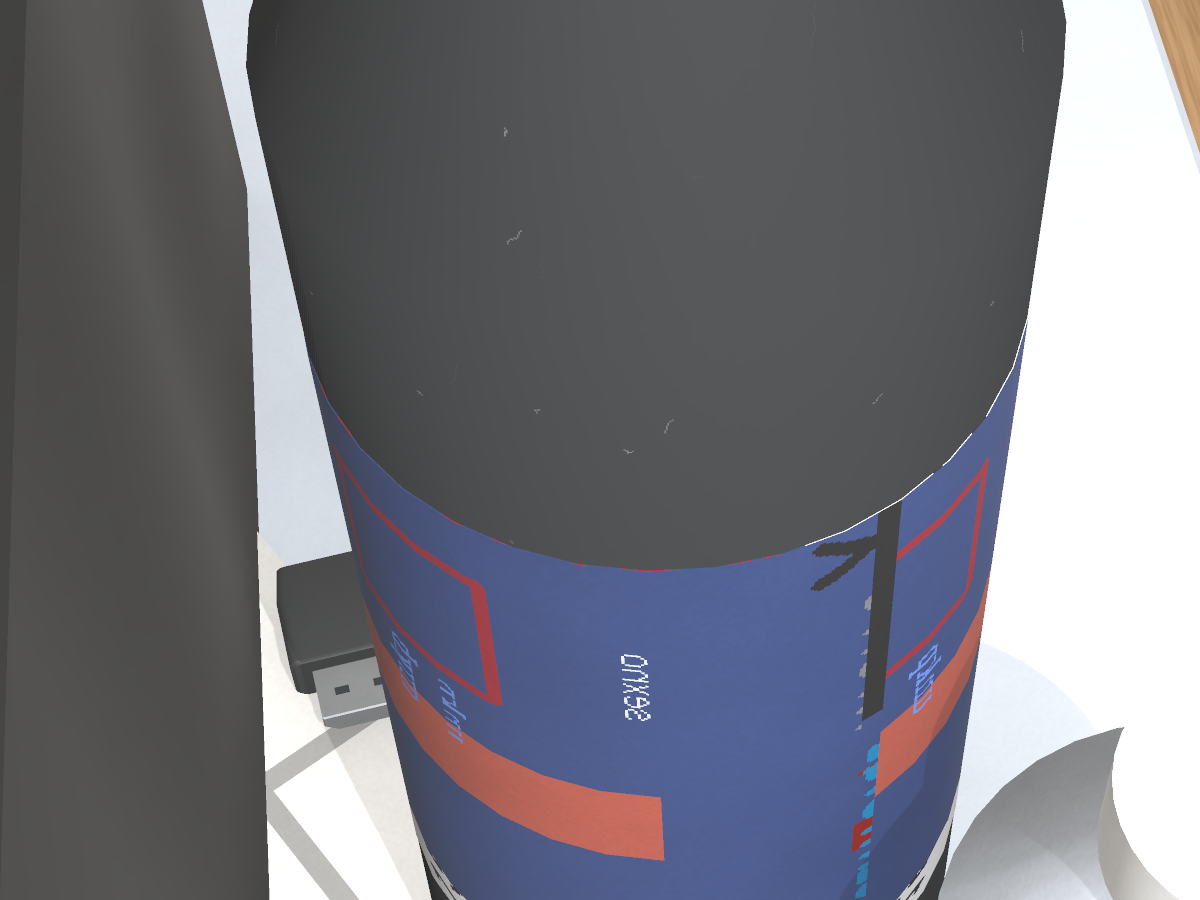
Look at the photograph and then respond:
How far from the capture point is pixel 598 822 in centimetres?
29.9

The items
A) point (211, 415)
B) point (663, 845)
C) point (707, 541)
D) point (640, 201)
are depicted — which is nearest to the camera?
point (640, 201)

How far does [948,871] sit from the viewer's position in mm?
296

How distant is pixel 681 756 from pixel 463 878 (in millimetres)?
64

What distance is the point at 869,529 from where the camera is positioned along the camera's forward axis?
0.843 ft

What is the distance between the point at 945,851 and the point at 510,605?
4.69 inches

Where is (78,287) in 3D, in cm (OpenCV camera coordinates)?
(-5.7, -1.8, 28.8)

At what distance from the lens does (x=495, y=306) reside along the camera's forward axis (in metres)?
0.224

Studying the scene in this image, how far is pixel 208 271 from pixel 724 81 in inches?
8.28

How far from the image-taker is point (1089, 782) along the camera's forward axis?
282 millimetres

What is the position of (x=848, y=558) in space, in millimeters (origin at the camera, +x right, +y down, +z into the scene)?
(24, 11, 259)

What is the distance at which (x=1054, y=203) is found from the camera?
1.549ft

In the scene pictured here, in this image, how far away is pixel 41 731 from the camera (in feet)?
0.792

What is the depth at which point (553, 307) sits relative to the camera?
223 millimetres

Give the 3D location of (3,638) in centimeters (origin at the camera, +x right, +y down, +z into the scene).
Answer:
(-5.2, 1.7, 23.1)

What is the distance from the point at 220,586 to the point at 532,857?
3.42 inches

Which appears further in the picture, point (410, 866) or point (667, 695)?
point (410, 866)

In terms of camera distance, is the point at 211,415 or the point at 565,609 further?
the point at 211,415

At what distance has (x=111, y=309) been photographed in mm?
309

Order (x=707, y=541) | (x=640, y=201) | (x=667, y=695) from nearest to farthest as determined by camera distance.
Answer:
(x=640, y=201) < (x=707, y=541) < (x=667, y=695)

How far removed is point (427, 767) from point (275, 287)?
16.9cm

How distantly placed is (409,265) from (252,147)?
0.269 metres

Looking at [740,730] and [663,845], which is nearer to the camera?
[740,730]
